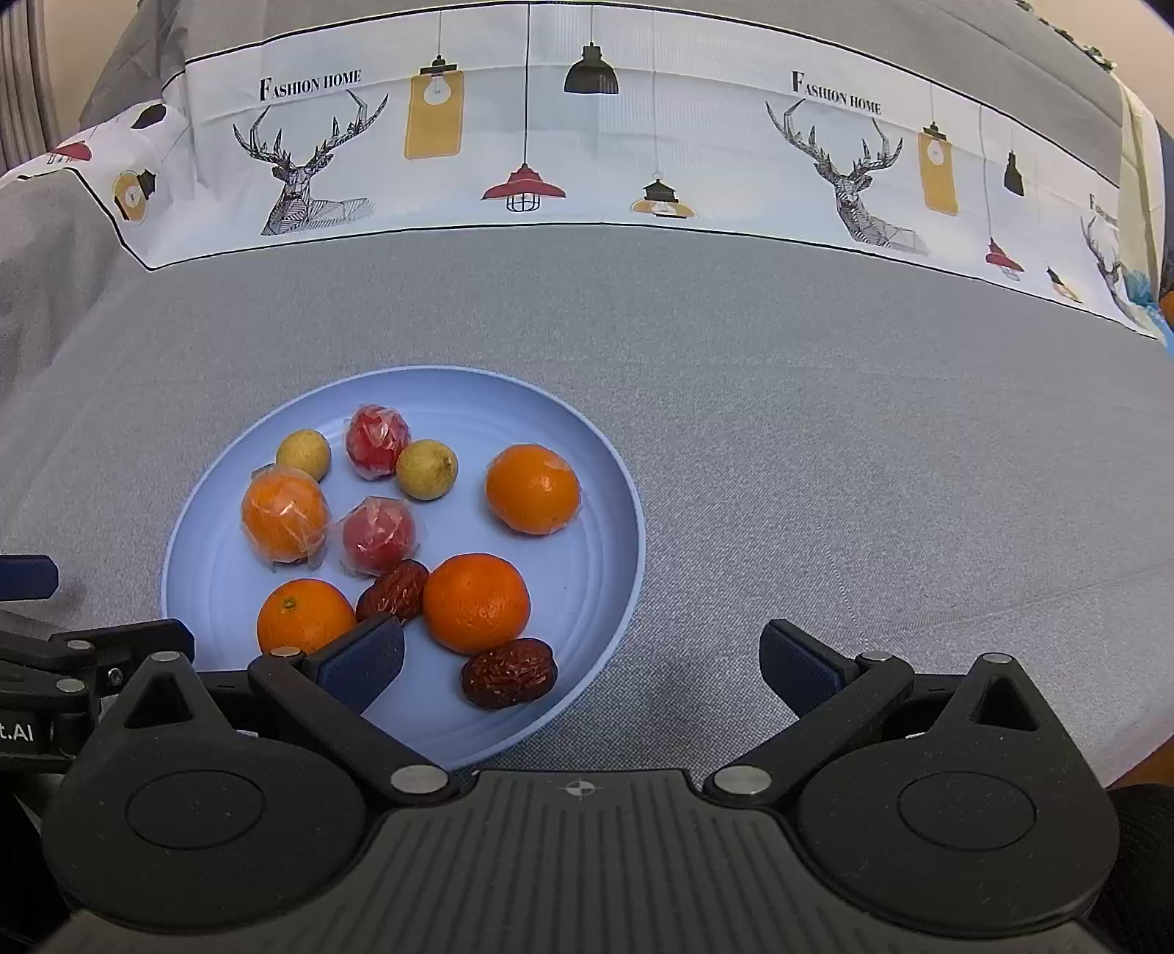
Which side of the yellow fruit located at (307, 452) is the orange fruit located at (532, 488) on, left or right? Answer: Right.
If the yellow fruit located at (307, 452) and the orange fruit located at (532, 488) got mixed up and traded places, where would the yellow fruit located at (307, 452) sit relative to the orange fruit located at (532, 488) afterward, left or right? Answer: Right.
